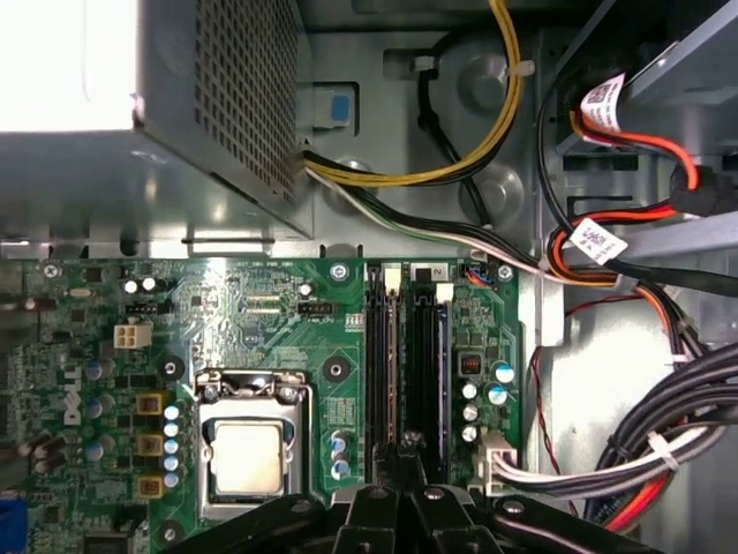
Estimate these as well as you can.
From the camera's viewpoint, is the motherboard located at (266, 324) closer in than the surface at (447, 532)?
no
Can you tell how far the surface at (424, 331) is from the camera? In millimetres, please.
193 mm
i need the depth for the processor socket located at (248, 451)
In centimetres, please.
19.7 cm
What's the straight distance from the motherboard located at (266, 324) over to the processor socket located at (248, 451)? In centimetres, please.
5.5 cm
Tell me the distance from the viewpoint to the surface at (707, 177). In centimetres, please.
12.5 cm
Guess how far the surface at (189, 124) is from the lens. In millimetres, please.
79 mm
